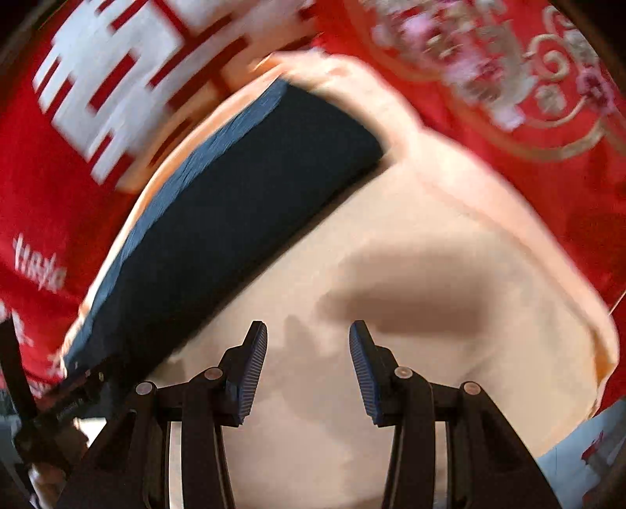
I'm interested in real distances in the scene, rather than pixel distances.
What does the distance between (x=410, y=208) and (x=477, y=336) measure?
0.091m

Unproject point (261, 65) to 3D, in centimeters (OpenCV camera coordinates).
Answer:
(-5.2, -23.3, 20.3)

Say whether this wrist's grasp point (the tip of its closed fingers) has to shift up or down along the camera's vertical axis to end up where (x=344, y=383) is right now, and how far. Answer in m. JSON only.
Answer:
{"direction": "down", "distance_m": 0.039}

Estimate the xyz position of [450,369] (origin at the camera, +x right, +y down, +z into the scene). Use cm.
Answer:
(8.8, 6.3, 11.9)

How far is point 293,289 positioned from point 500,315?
0.140 metres

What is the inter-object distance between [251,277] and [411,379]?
13.2cm

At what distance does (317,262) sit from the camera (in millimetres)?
158

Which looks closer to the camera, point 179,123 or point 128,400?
point 128,400

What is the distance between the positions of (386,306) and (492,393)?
10.0cm

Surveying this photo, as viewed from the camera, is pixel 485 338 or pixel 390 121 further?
pixel 390 121

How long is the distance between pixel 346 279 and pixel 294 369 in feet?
0.227

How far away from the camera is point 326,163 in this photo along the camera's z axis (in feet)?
0.500

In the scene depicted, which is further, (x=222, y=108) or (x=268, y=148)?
(x=222, y=108)

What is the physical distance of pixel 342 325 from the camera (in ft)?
0.480

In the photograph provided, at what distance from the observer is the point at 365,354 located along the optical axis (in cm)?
9.0

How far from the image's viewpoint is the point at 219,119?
219 mm

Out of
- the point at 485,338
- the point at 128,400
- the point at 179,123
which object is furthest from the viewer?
the point at 179,123

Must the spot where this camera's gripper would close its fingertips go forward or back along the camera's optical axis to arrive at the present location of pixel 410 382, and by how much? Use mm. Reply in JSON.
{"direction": "back", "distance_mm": 60}

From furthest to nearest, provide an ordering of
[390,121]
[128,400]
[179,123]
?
1. [179,123]
2. [390,121]
3. [128,400]

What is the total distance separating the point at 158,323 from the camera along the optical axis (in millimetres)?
182

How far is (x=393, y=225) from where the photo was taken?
0.467 feet

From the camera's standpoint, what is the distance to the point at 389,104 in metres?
0.151

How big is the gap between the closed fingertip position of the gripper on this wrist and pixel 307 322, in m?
0.025

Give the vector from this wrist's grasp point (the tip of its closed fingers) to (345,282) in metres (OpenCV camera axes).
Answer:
(0.023, -0.026, 0.020)

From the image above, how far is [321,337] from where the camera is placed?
0.492 ft

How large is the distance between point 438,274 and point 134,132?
31.4cm

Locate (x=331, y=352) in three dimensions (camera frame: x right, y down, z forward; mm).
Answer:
(16, 55, 146)
